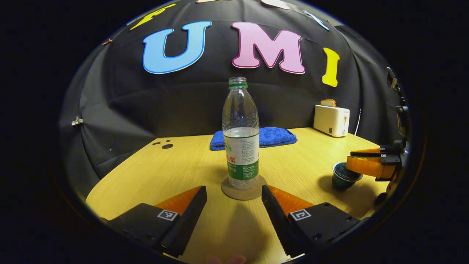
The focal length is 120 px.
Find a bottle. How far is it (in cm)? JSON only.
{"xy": [240, 119], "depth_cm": 8.6}
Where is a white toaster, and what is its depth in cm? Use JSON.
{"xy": [331, 116], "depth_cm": 22.4}
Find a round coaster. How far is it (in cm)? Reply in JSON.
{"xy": [240, 194], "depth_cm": 10.6}
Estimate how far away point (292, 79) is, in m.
0.232
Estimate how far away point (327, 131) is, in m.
0.247
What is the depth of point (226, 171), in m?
0.150
